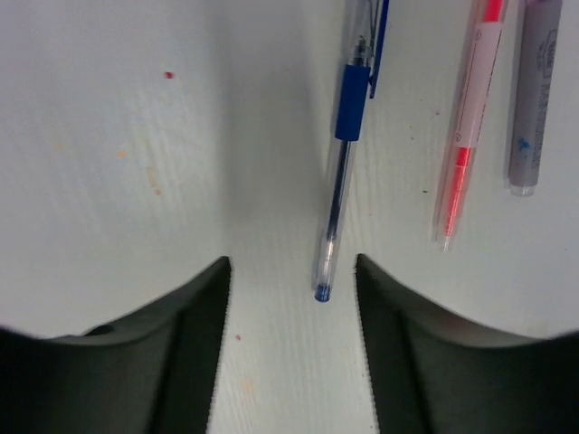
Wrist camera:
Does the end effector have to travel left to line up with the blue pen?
no
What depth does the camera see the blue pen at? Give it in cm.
13.9 centimetres
